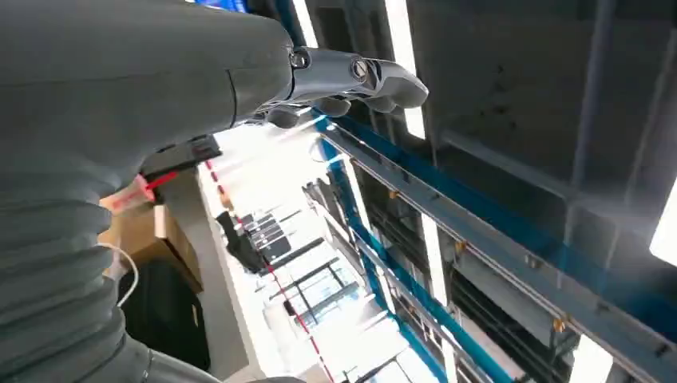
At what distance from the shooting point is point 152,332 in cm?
61.7

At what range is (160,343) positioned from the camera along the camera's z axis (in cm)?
62.7
